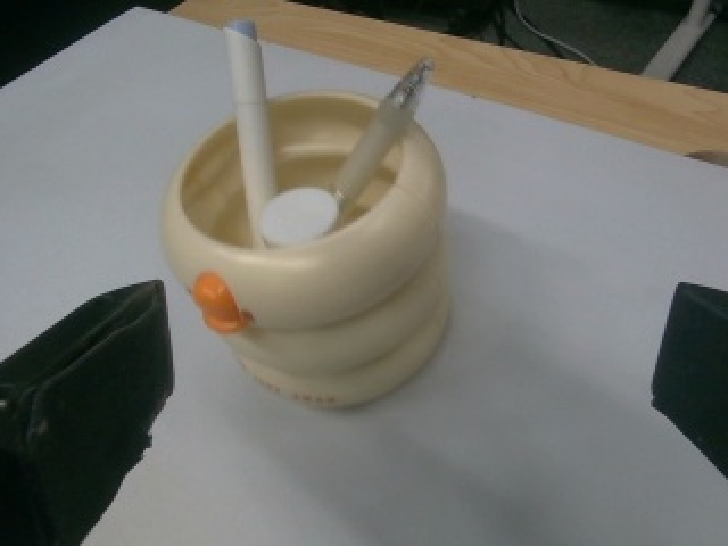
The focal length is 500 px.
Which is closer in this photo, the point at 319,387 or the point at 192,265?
the point at 192,265

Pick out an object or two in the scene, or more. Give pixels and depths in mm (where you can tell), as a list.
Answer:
- clear-tipped pen (381, 119)
- white pen (249, 126): 180 mm
- round white cap (294, 217): 152 mm

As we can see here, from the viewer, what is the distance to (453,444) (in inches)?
7.90

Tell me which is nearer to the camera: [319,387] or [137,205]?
[319,387]

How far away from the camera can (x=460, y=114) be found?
32.7 cm

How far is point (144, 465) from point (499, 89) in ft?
1.107

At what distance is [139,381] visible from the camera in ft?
0.240

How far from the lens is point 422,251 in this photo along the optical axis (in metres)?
0.158

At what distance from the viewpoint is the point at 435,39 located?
1.407 ft

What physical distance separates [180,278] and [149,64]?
357 millimetres

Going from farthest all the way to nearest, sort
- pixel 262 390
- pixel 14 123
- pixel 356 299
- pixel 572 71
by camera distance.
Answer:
pixel 14 123
pixel 572 71
pixel 262 390
pixel 356 299

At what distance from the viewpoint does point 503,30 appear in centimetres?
155.8

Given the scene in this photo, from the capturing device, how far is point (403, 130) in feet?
0.532

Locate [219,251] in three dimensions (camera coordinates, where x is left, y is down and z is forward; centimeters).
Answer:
(4.4, -0.6, 14.9)

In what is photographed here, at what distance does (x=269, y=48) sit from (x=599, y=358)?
358 mm

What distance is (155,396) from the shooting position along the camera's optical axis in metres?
0.078

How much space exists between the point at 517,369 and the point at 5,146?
41.6cm

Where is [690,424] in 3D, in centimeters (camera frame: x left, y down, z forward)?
(-5.2, 2.4, 7.9)
